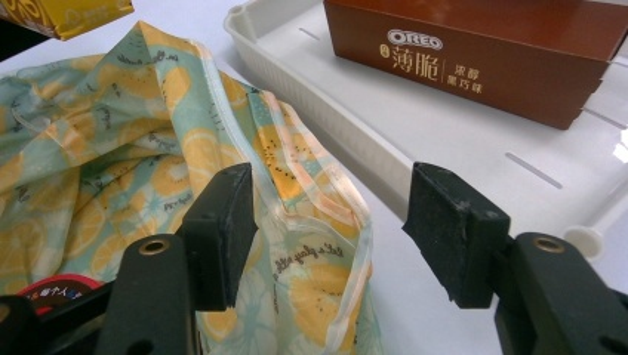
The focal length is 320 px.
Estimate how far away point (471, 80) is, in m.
0.215
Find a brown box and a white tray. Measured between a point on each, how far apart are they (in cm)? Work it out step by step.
Brown box: at (517, 55), depth ~ 18.3 cm
White tray: at (387, 122), depth ~ 23.5 cm
Offset in the image plane ~ 7.0 cm
Depth offset = 23.5 - 18.3 = 5.2 cm
Distance = sqrt(offset in the image plane**2 + depth offset**2) = sqrt(7.0**2 + 5.2**2) = 8.7 cm
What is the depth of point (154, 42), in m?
0.150
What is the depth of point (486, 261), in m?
0.074
